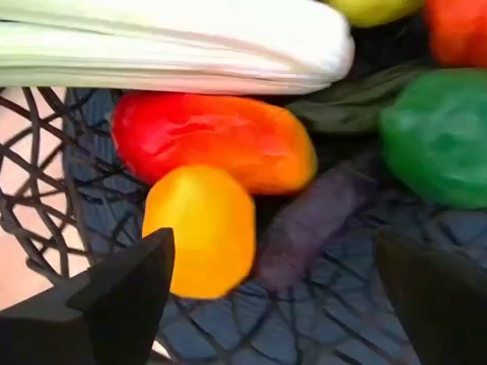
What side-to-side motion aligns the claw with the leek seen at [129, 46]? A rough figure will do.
6 cm left.

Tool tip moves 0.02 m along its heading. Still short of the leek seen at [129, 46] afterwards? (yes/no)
Yes.

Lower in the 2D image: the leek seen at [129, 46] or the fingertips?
The fingertips.

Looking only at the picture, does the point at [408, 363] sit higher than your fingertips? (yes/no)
No.

